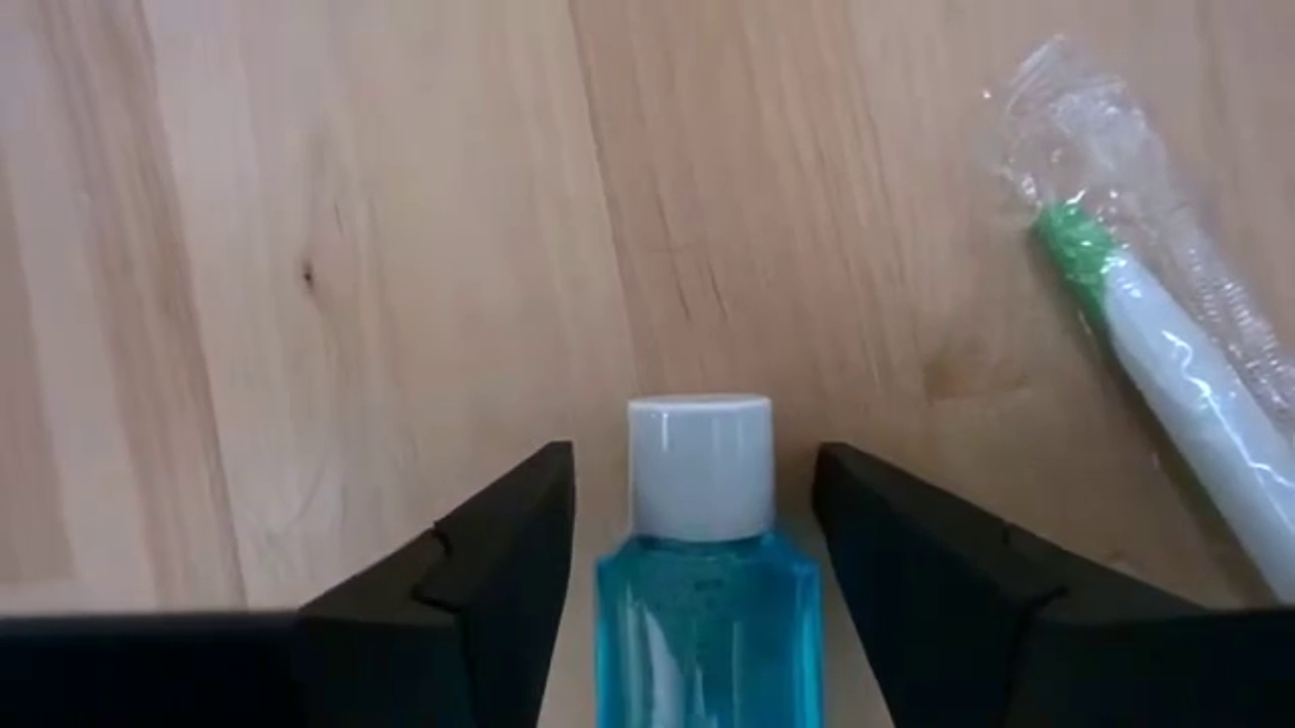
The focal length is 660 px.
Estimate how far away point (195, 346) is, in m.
0.128
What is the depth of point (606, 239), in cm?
10.9
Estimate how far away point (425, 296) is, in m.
0.117
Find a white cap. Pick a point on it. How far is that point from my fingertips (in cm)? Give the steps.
Where the fingertips would meet: at (708, 471), depth ≈ 10.9 cm
White cap: at (699, 435), depth ≈ 9.1 cm
Ahead = object depth - fingertip depth = 9.1 - 10.9 = -1.8 cm
Right of the fingertips ≈ -0.3 cm
Down from the fingertips ≈ -0.8 cm
Total distance = √(ahead² + right² + down²) = √((-1.8)² + (-0.3)² + (-0.8)²) = 2.0 cm
